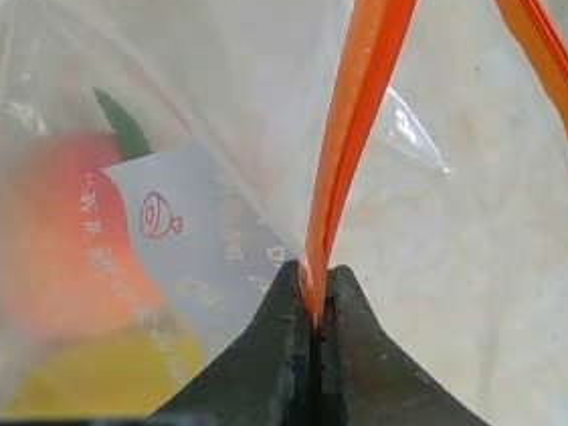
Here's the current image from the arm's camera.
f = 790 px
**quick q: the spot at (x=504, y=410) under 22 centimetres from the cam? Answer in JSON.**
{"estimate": false}

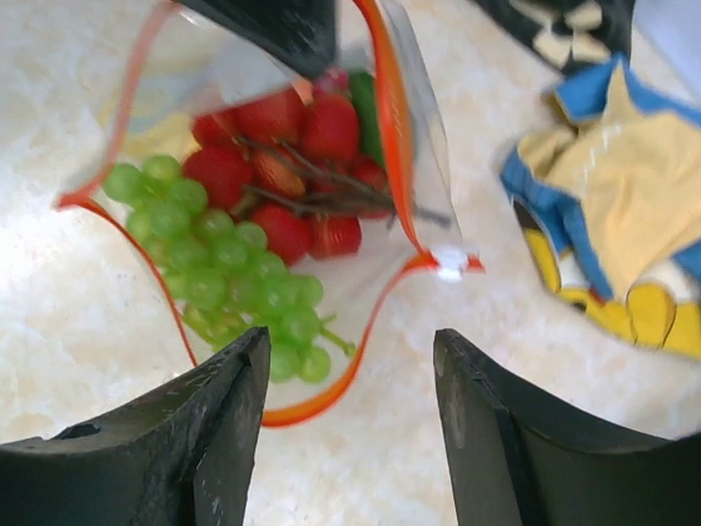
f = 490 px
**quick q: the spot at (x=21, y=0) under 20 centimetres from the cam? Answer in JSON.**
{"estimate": false}

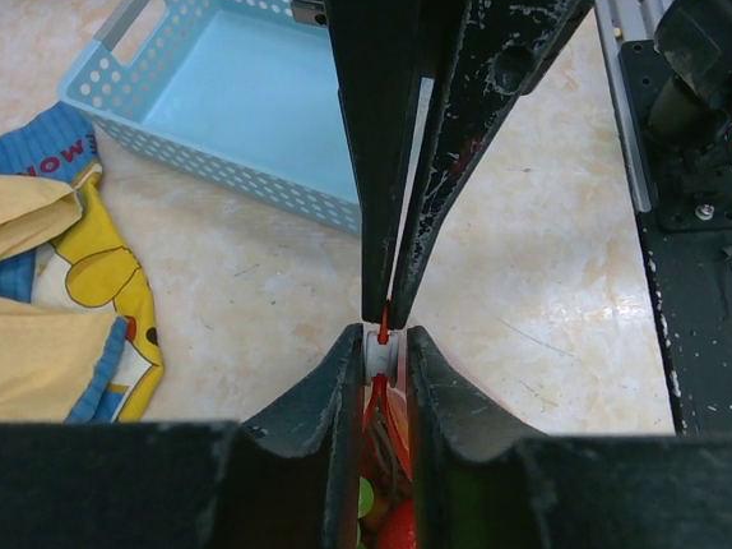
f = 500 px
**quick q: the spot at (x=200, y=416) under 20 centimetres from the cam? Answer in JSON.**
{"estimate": false}

